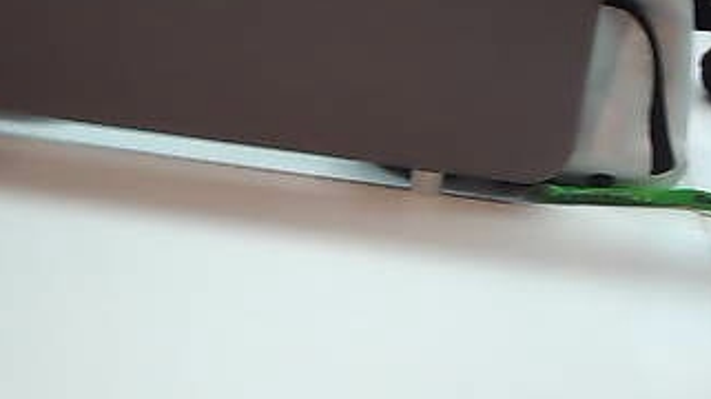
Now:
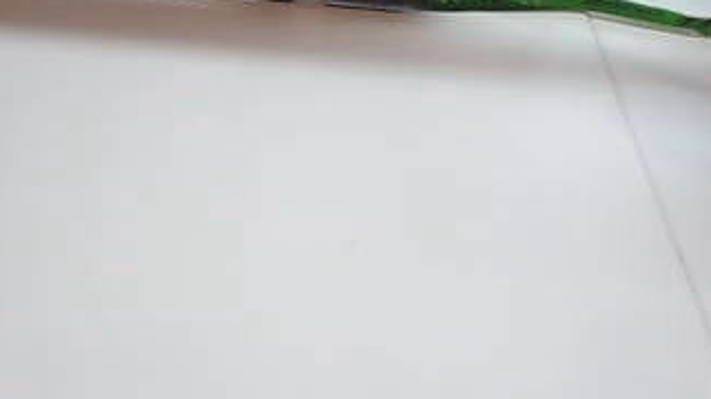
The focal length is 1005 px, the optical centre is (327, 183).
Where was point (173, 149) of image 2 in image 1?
[296, 345]
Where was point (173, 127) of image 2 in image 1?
[296, 321]
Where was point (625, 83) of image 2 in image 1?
out of view
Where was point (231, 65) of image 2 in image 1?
[350, 256]
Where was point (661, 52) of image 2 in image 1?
out of view
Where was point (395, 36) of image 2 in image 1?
[507, 230]
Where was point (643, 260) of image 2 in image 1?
out of view
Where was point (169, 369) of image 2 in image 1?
out of view
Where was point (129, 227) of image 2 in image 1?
out of view
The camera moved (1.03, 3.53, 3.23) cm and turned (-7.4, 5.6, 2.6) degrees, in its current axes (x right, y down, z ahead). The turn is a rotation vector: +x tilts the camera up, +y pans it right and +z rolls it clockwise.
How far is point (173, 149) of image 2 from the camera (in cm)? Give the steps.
In image 1: (296, 345)
Lens distortion: small
Without the rotation = (296, 345) rotated by (7.4, -5.6, -2.6) degrees = (202, 218)
Disparity in y = 218 − 149 = 69 px
Pixels from centre = 218 − 183 = 35 px
Depth = (focal length × move down − pixels from centre × move ahead) / disparity = (1005 × 3.53 − 35 × 3.23) / 69 = (3547.65 − 113.05) / 69 = 3434.6 / 69 = 49.8 cm
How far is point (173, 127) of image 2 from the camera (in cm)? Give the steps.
In image 1: (296, 321)
Lens distortion: small
Without the rotation = (296, 321) rotated by (7.4, -5.6, -2.6) degrees = (201, 194)
Disparity in y = 194 − 127 = 67 px
Pixels from centre = 194 − 183 = 11 px
Depth = (focal length × move down − pixels from centre × move ahead) / disparity = (1005 × 3.53 − 11 × 3.23) / 67 = (3547.65 − 35.53) / 67 = 3512.12 / 67 = 52.4 cm
